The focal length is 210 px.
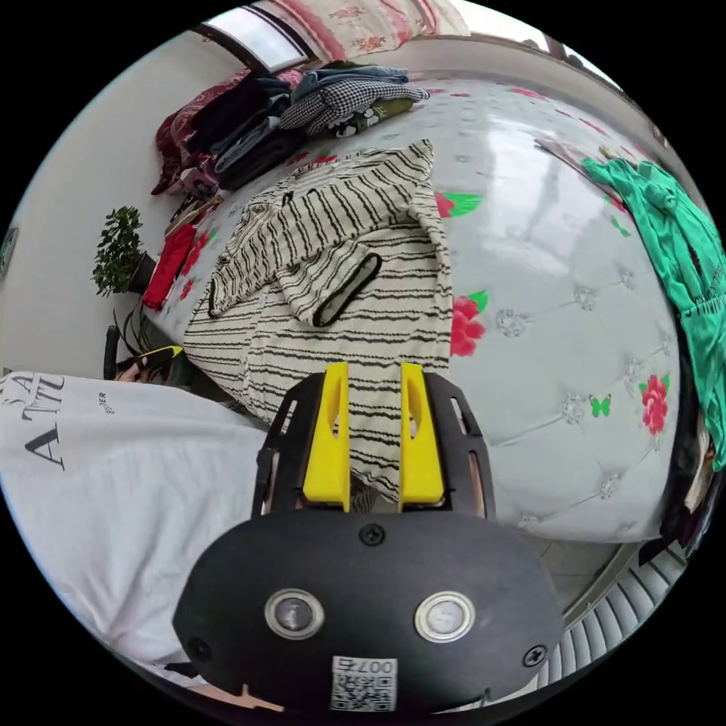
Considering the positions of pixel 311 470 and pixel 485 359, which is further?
pixel 485 359

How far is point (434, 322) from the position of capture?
23.2 centimetres

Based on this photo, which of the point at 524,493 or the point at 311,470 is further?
the point at 524,493

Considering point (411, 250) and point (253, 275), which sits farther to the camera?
point (253, 275)

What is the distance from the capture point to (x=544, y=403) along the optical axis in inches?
6.91

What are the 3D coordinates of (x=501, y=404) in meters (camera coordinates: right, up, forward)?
(0.144, -0.037, 0.194)

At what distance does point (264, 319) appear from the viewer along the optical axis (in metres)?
0.34

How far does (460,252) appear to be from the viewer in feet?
0.80

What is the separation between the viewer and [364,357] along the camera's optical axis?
257 millimetres

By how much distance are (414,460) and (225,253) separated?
635 millimetres

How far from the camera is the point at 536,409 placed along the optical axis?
0.584ft

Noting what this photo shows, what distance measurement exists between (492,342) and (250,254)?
1.596 ft

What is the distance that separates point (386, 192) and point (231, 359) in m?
0.40

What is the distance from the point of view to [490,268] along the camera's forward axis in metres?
0.23

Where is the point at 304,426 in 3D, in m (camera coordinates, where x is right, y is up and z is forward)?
(-0.024, -0.023, 0.080)

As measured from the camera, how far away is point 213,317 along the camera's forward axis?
403mm

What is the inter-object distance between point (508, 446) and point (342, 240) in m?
0.36

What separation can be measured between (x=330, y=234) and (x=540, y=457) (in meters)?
0.42

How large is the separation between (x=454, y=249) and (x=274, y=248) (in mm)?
323

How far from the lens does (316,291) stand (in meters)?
0.30

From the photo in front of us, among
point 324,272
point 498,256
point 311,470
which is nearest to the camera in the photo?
point 311,470

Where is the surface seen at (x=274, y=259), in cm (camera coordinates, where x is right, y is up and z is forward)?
(-16.8, 20.5, 34.6)

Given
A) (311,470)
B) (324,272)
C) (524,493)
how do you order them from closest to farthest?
(311,470) → (524,493) → (324,272)
